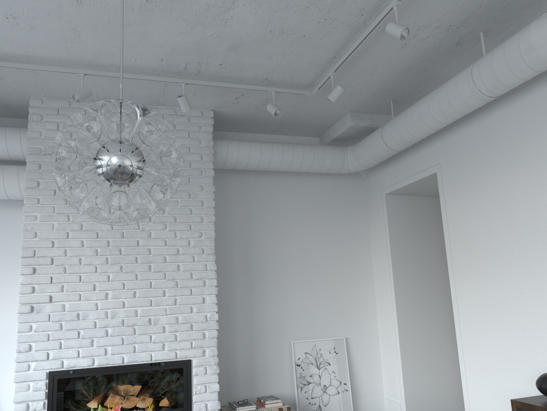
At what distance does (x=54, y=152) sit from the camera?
1.92 m

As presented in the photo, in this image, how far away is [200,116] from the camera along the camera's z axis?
4707 millimetres

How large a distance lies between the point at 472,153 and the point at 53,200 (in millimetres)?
3643

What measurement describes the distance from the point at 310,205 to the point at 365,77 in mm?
1776

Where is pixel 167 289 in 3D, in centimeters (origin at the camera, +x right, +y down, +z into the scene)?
(-95, 76, 427)

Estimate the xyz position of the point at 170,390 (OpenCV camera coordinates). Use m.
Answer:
(-0.89, 1.61, 4.12)

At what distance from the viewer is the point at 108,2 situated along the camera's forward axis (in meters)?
3.02

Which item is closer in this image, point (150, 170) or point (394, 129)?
point (150, 170)

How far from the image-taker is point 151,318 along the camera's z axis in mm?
4196

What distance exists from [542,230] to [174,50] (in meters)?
3.00

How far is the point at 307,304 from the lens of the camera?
527cm

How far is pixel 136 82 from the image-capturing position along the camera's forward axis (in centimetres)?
410

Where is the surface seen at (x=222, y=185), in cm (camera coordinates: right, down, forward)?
(-56, -22, 525)

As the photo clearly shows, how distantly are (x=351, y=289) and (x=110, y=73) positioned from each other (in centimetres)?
343

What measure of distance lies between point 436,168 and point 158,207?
3.21 m

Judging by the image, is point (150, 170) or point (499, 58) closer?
point (150, 170)

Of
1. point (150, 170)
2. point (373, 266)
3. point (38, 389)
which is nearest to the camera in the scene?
point (150, 170)

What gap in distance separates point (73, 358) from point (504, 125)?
3962mm

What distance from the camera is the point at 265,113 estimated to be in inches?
193

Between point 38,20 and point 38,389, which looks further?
point 38,389

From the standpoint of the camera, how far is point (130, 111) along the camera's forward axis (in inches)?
76.5

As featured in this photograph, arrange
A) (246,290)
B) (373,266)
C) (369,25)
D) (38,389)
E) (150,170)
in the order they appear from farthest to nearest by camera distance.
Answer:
(373,266) > (246,290) > (38,389) > (369,25) > (150,170)

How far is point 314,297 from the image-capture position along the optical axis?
209 inches
